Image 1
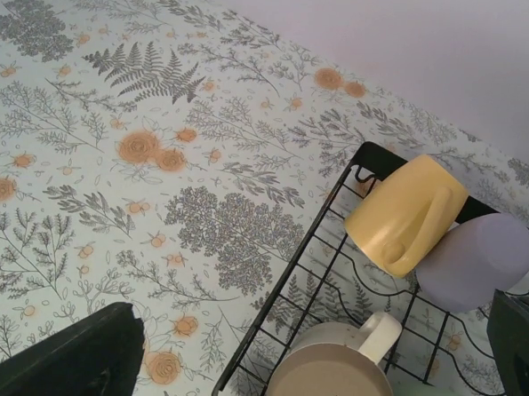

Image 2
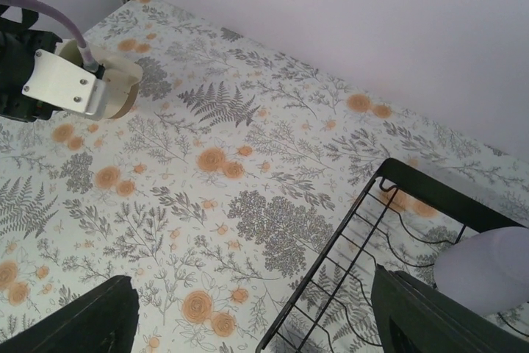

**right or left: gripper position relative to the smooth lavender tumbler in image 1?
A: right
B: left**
B

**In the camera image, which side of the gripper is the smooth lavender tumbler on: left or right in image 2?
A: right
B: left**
A

